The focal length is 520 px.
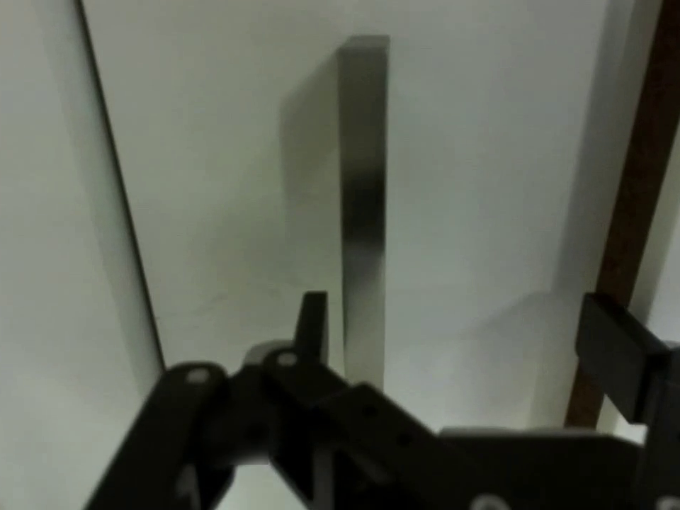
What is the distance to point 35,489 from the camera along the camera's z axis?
23.8cm

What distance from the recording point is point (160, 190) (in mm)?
170

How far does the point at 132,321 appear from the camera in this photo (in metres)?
0.19

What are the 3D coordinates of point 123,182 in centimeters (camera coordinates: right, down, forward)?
(-7.2, -2.4, 17.5)

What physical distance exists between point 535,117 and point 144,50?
0.12 metres

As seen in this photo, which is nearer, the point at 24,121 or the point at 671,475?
the point at 671,475

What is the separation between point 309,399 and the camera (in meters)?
0.10

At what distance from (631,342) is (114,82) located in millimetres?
160

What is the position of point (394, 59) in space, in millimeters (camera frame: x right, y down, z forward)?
(16, -56, 148)

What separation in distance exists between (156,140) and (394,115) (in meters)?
0.07

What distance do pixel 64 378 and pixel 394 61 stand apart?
0.17 metres

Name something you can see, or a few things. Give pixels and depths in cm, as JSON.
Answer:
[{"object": "straight grey bar handle", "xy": [363, 177], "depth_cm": 13.8}]

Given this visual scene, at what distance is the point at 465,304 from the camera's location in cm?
18.1

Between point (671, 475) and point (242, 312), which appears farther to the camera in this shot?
point (242, 312)

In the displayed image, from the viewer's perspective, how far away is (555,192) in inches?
6.29

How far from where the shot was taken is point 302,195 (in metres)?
0.17

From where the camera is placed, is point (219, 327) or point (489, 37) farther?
point (219, 327)

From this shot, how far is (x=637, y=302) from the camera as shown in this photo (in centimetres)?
15.2
